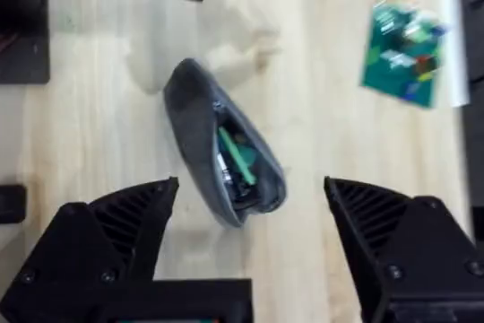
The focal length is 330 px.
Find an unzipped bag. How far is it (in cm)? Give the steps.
Location: (192, 103)
Edge pixels: (175, 67), (259, 212)
Apparent span = √((259 - 175)² + (212 - 67)²) = 168 px
Physical span ≈ 22.9 cm
Distance = focal length · physical span / apparent span = 330 · 22.9 / 168 = 45.0 cm
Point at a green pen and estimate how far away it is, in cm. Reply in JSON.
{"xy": [239, 156], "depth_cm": 45.9}
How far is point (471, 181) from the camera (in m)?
1.871
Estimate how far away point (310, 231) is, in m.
0.523
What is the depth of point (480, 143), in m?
1.917
